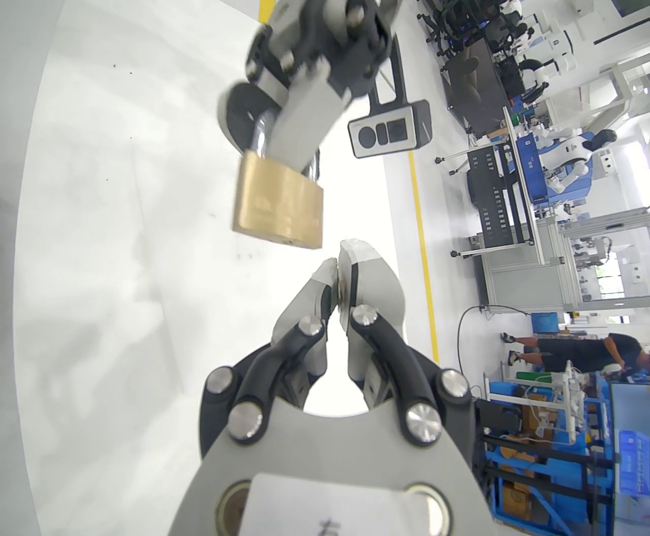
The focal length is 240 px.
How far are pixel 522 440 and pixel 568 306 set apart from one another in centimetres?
137.9

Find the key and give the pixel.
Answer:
(339, 293)

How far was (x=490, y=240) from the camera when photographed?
2485 mm

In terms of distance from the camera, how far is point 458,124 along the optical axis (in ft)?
12.782

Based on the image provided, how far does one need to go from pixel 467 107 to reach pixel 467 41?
1.406 meters

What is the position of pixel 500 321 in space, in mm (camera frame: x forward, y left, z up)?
(3429, -2542, -924)

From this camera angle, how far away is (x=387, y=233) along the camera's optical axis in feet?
1.891

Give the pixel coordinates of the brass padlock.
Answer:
(278,210)

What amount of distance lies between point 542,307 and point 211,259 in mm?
3288

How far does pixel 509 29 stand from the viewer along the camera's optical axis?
3.565m

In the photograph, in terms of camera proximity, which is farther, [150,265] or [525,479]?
[525,479]

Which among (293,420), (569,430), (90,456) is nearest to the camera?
(293,420)

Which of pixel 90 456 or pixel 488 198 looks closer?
pixel 90 456

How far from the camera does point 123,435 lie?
22.7 centimetres

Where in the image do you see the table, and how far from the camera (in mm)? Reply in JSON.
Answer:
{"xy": [100, 253], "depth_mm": 240}

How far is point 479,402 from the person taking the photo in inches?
72.51

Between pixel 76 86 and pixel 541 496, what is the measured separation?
3.362 meters

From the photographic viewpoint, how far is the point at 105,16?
26.1 centimetres

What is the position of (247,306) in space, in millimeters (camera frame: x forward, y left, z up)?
(330, 107, -67)

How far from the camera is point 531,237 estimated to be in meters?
2.233
